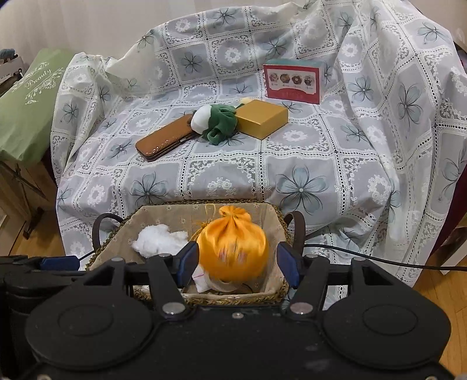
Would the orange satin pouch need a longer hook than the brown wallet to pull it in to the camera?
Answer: No
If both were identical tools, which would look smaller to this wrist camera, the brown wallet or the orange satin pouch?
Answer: The brown wallet
